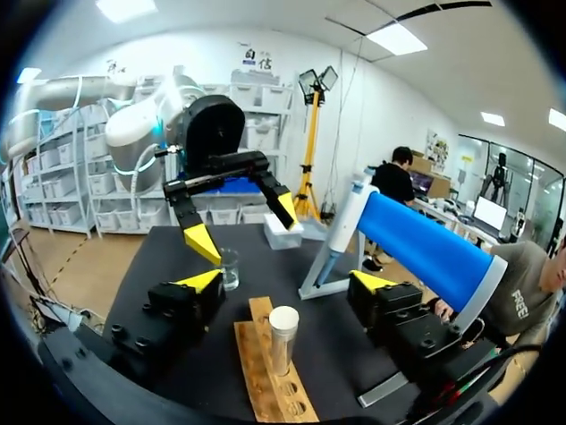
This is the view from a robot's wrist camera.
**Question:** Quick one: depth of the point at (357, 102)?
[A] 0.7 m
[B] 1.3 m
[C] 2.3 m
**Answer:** [C]

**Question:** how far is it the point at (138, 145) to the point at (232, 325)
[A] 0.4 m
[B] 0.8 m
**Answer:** [A]

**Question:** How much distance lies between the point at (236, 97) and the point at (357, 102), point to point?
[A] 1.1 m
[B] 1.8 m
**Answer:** [B]

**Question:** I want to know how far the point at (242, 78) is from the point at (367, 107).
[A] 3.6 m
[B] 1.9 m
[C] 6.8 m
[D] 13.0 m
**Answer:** [B]

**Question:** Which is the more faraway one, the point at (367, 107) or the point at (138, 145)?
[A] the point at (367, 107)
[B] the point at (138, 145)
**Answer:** [A]

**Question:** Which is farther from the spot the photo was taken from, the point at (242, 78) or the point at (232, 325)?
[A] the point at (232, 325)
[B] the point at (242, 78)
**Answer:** [B]

